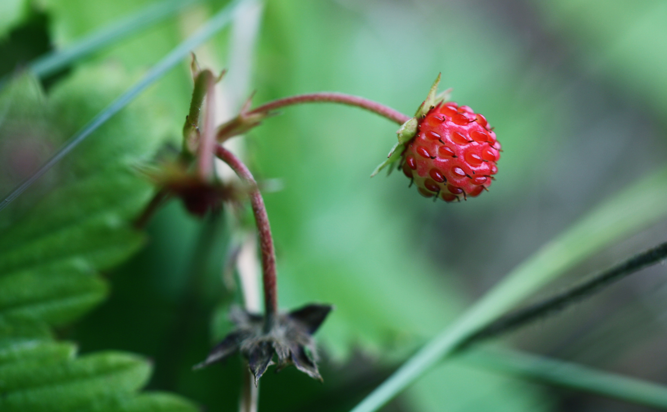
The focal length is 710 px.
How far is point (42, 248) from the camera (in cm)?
10.4
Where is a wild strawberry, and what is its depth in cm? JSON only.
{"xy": [446, 149], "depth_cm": 8.1}
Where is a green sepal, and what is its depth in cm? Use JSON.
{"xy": [429, 99], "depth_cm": 8.4}
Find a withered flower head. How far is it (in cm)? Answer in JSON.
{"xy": [273, 340], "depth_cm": 8.5}
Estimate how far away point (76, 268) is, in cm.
10.5
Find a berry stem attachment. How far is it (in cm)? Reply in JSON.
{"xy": [260, 230], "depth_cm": 8.1}
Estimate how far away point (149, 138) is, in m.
0.110
